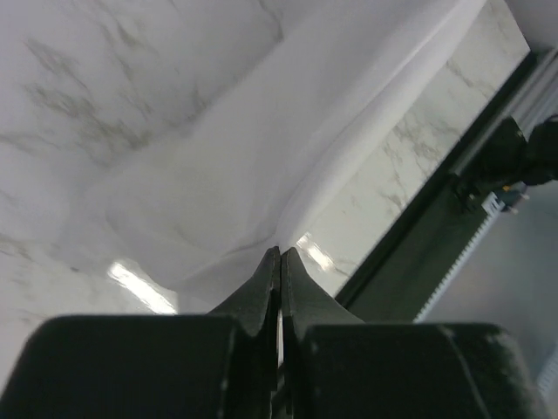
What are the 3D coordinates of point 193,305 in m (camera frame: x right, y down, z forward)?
(-0.113, 0.119, 0.426)

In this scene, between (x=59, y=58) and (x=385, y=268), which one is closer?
(x=59, y=58)

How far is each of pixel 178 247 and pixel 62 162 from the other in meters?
0.156

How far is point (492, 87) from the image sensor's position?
0.627 meters

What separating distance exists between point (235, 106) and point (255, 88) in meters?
0.036

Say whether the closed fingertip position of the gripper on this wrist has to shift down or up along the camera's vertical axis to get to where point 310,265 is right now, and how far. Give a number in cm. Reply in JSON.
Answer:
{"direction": "down", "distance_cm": 6.0}

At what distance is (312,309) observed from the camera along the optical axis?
83 millimetres

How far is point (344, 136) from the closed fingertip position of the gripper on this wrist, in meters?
0.075

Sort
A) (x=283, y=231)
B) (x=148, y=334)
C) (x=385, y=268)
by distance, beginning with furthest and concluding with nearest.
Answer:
(x=385, y=268) → (x=283, y=231) → (x=148, y=334)

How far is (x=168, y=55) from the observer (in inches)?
16.21

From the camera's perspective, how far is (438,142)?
0.579 metres

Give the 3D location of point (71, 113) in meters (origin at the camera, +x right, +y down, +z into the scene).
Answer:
(-0.235, -0.108, 0.375)

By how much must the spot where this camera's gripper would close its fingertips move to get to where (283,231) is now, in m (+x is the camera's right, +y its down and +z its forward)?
(0.002, -0.008, 0.016)

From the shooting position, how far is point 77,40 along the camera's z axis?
375mm

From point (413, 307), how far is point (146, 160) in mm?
461

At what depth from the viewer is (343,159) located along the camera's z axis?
0.183 m

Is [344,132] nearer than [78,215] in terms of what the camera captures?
Yes

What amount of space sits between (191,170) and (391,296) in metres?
0.360

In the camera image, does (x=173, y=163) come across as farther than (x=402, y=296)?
No

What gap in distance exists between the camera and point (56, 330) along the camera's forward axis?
0.112 ft

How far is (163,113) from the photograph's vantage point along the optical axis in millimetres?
411

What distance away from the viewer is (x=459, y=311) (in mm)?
600

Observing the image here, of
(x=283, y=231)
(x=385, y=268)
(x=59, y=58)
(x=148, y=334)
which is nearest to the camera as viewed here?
(x=148, y=334)

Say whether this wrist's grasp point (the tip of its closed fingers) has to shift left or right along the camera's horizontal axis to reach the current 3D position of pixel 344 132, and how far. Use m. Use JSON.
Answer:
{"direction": "right", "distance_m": 0.034}

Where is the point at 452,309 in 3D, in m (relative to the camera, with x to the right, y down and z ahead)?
(0.295, 0.172, 0.593)

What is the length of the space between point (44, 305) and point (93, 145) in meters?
0.184

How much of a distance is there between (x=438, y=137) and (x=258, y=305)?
1.909 ft
